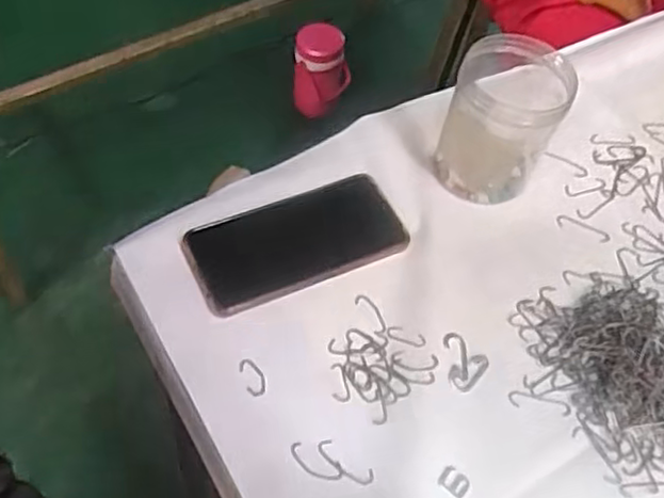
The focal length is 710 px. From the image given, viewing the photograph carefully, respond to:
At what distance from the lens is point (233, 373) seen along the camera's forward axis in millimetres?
503

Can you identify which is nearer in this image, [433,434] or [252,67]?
[433,434]

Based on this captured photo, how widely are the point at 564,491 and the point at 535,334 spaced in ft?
0.373

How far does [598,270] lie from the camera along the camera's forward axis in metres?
0.592

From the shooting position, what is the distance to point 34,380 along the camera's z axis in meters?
1.240

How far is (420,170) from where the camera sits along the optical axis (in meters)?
0.626

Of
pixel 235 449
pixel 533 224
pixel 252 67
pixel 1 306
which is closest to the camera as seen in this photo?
pixel 235 449

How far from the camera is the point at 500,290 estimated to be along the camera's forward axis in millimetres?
573

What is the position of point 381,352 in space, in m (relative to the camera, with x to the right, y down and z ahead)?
(0.035, 0.075, 0.528)

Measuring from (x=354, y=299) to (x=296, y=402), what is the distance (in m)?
0.095

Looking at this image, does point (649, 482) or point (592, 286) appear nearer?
point (649, 482)

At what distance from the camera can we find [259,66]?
169.8 cm

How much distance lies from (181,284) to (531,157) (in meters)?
0.326

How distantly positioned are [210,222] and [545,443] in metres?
0.296

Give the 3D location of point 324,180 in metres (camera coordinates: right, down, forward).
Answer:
(-0.007, -0.058, 0.603)

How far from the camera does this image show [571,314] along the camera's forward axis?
1.838 feet

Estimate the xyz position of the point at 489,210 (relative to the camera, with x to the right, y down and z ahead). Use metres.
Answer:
(0.135, -0.034, 0.621)

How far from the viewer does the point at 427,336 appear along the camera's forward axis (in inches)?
21.07

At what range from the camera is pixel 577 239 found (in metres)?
0.609

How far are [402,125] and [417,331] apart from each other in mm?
199

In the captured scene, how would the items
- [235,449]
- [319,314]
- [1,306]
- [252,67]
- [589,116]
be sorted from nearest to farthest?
[235,449] → [319,314] → [589,116] → [1,306] → [252,67]

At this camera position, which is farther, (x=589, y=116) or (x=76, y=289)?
(x=76, y=289)

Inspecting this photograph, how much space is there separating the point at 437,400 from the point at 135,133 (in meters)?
1.357
